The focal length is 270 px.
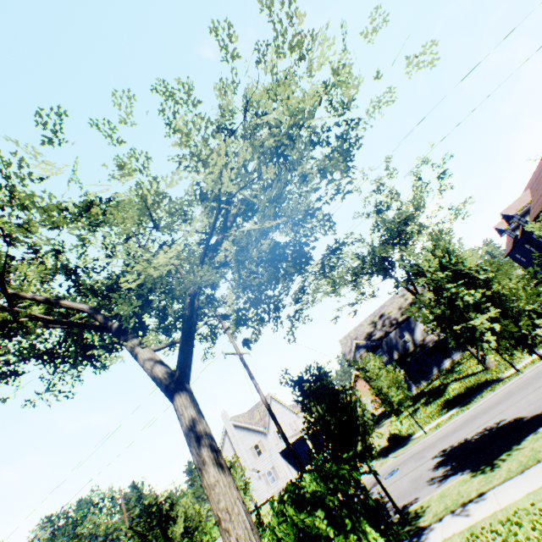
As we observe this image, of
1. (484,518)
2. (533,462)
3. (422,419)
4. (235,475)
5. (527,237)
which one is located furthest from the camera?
(527,237)

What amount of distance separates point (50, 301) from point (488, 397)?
22310mm

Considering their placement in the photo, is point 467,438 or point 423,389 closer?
point 467,438

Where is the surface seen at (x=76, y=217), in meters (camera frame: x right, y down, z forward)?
(-4.42, -1.22, 6.17)

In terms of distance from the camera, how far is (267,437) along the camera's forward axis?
3775cm

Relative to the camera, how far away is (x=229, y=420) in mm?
40750

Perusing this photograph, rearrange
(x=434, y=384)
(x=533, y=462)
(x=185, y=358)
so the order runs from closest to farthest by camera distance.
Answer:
(x=185, y=358)
(x=533, y=462)
(x=434, y=384)

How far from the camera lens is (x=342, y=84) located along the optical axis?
6.04 m

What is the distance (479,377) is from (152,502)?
80.1 ft

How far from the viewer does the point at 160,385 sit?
5.25 m

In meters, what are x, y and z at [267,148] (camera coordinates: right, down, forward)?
(-0.07, -2.30, 5.09)

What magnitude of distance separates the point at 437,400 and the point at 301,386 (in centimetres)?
1891

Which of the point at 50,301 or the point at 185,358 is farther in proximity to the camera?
the point at 50,301

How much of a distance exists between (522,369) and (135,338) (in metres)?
21.9

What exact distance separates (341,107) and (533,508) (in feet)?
34.3

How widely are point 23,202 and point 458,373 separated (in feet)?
106

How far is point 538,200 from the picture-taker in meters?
31.3

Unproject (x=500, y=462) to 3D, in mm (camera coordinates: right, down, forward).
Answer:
(7496, 6276, 8867)

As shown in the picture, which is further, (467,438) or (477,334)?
(467,438)

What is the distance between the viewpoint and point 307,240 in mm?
6020

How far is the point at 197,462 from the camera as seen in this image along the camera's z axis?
4277mm

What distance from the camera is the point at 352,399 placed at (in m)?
12.4

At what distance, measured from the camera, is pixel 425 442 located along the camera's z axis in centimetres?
1717
